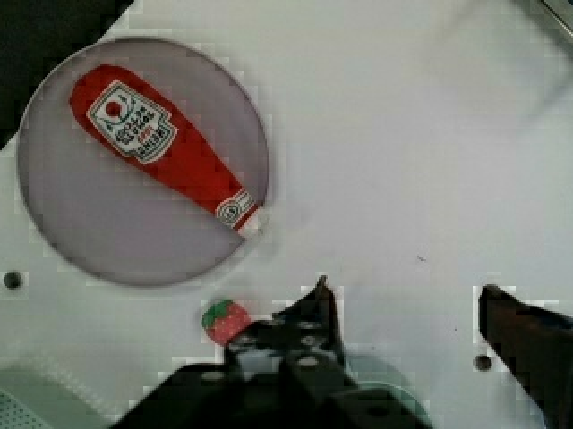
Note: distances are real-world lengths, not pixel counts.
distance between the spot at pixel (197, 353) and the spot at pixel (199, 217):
119 mm
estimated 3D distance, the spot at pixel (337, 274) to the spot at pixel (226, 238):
103 mm
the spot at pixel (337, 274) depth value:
484 mm
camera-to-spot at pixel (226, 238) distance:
489 mm
